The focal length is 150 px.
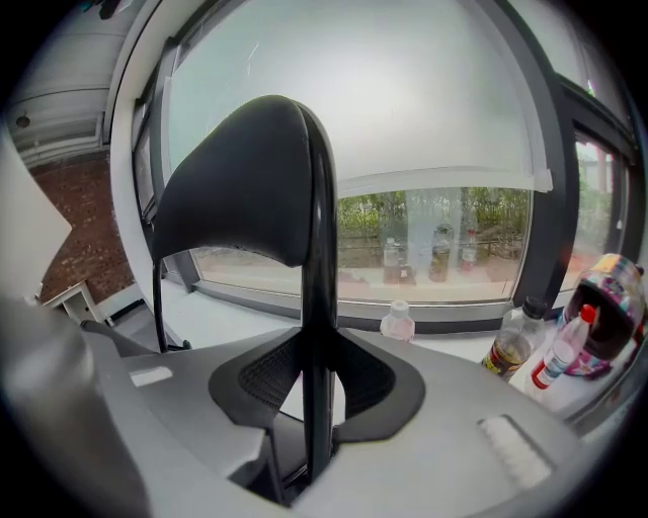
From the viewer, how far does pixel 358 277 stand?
486 millimetres

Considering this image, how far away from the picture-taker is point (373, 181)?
1.087 ft

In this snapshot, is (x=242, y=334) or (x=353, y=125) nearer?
(x=353, y=125)

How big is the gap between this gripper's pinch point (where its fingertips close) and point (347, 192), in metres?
0.334

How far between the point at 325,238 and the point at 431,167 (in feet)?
1.173

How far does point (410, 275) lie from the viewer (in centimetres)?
42.1

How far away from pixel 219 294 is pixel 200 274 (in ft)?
1.152

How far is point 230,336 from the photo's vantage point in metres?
0.453

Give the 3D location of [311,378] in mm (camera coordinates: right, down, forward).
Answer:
(-8, 92, 95)

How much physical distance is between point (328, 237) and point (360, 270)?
0.403 meters

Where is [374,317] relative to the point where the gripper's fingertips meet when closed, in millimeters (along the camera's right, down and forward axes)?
(150, 120, 287)

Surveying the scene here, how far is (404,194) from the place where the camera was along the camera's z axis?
1.141 ft

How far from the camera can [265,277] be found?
25.86 inches

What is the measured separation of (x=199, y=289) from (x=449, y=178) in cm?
123.4

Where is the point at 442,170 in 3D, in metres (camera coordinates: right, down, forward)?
(0.272, -0.189, 0.267)

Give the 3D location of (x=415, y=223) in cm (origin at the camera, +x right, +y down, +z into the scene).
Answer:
(24.7, -8.3, 36.6)

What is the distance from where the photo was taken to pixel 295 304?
51.4cm

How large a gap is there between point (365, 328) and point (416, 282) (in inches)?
8.15

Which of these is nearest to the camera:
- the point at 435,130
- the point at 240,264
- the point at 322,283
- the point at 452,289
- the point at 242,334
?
the point at 322,283

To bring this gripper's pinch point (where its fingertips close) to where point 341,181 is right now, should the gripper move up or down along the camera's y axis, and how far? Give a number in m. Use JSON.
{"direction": "up", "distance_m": 0.234}

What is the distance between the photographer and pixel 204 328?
0.496 m

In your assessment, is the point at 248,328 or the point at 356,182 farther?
the point at 248,328

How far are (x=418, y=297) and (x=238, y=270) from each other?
2.588 feet

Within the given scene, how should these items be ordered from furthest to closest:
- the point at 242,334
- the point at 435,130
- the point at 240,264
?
the point at 240,264 > the point at 242,334 > the point at 435,130

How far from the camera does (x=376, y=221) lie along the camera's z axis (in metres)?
0.404

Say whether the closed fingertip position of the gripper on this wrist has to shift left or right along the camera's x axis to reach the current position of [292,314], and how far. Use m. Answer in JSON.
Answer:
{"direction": "left", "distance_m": 0.097}

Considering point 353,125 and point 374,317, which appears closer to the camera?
point 353,125
